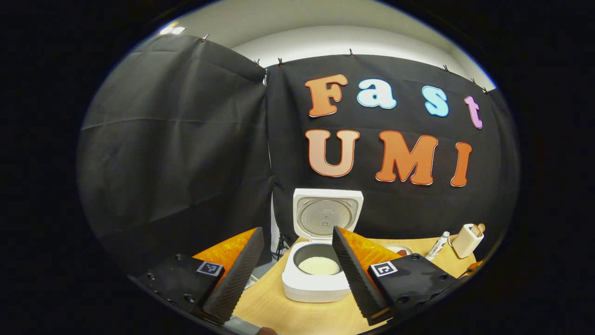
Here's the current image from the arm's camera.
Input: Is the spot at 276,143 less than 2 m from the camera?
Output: Yes
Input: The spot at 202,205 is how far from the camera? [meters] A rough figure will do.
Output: ~0.55 m
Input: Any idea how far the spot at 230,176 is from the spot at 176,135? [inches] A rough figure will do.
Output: ~15 in
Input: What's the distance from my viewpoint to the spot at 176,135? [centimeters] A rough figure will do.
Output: ~43 cm
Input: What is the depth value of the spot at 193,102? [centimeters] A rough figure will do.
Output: ~49 cm
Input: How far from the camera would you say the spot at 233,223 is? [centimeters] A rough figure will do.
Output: ~73 cm
